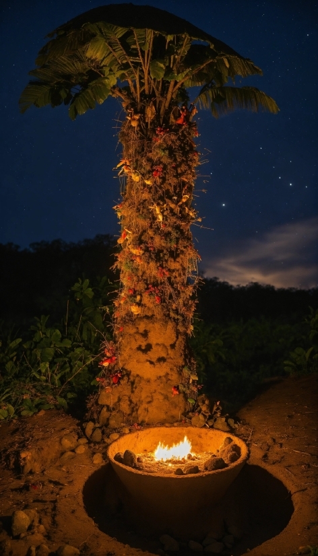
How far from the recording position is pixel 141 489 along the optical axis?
3.59m

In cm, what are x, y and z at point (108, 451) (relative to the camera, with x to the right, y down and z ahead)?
(-43, 148, 396)

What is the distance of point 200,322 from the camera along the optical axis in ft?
31.0

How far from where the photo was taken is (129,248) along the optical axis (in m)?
4.89

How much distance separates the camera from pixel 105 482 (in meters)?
4.23

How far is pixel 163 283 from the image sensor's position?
4816mm

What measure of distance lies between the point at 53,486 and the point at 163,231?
2.59m

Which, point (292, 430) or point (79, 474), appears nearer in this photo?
point (79, 474)

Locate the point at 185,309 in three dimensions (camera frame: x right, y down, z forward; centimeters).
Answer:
(28, 34, 489)

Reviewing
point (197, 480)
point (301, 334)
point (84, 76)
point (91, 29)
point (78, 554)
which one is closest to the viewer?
point (78, 554)

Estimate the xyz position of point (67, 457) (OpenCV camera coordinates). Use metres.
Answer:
(-0.86, 1.67, 4.31)

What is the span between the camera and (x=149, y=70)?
186 inches

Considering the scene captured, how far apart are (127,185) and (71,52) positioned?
1.40 meters

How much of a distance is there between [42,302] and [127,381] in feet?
34.8

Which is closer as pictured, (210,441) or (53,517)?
(53,517)

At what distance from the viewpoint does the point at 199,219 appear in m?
5.03

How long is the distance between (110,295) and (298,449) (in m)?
4.47

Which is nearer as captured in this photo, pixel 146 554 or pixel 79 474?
pixel 146 554

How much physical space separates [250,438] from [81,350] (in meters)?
2.44

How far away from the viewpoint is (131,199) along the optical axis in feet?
16.3

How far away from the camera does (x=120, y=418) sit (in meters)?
4.74

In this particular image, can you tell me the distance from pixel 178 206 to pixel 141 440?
2.37m

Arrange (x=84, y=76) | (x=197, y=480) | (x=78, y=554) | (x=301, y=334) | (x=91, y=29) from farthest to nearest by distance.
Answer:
(x=301, y=334), (x=84, y=76), (x=91, y=29), (x=197, y=480), (x=78, y=554)
